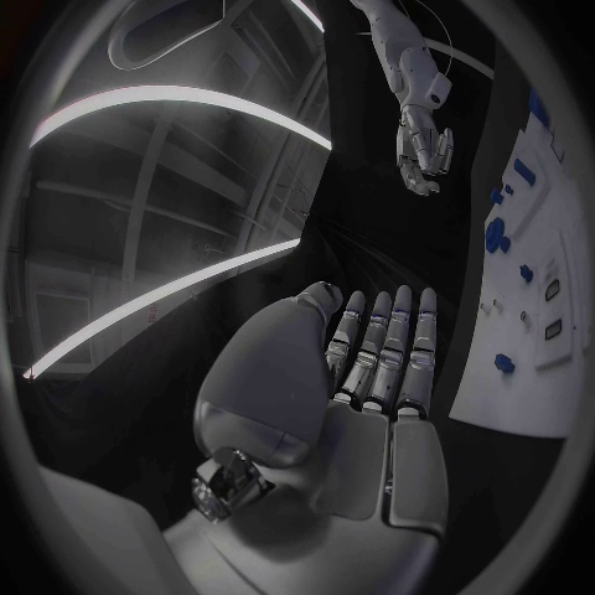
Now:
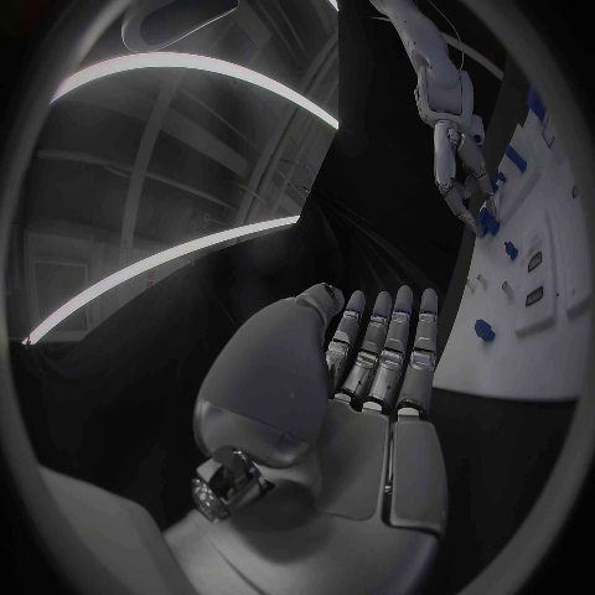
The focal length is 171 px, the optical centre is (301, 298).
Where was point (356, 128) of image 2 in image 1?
[349, 147]
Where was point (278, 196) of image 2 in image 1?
[276, 221]
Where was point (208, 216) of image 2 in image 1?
[209, 246]
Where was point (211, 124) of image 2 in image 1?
[207, 155]
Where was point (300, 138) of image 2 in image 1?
[295, 162]
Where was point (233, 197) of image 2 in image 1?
[232, 226]
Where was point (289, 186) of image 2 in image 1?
[287, 210]
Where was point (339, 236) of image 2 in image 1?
[340, 257]
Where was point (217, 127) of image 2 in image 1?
[213, 157]
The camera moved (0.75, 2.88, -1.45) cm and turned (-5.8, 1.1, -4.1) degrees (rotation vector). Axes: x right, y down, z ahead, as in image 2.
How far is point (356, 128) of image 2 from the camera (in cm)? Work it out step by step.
In image 1: (349, 147)
Lens distortion: too large to triangulate
Estimated depth ≈ 130.2 cm
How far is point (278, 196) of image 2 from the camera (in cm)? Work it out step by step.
In image 1: (276, 221)
Lens distortion: too large to triangulate
Estimated depth ≈ 303.8 cm
